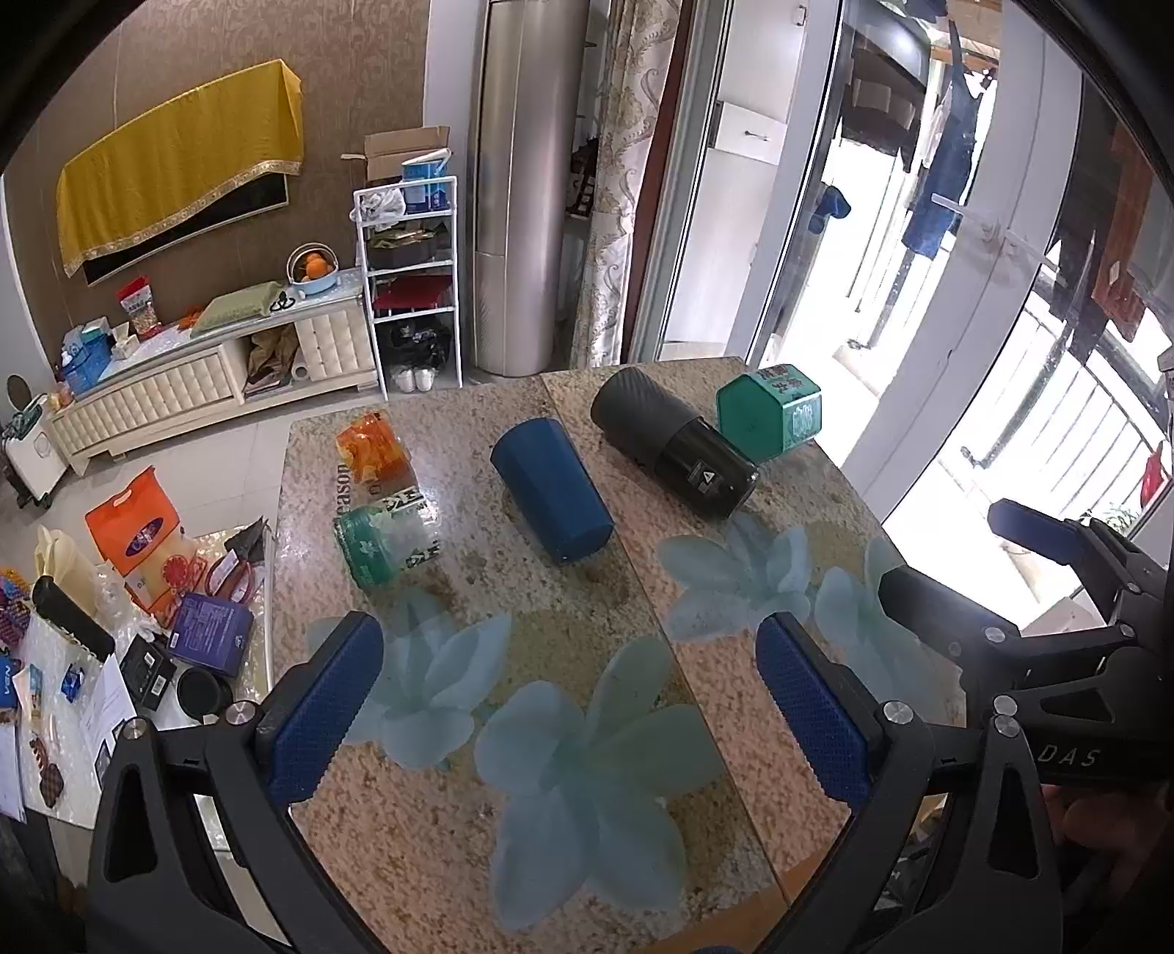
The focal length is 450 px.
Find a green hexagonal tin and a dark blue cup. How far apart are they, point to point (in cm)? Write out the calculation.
Green hexagonal tin: pixel (771, 412), depth: about 43.8 cm
Dark blue cup: pixel (552, 500), depth: about 36.2 cm
Difference in the image plane: about 24.1 cm
Depth difference = 43.8 - 36.2 = 7.6 cm
Total distance = sqrt(difference in the image plane^2 + depth difference^2) = sqrt(24.1^2 + 7.6^2) = 25.3 cm
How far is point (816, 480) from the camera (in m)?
0.495
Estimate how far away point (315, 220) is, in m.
1.279
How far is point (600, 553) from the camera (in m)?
0.398
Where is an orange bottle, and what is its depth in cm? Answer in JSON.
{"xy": [371, 452], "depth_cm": 38.5}
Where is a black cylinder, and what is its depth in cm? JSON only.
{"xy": [672, 445], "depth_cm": 41.4}
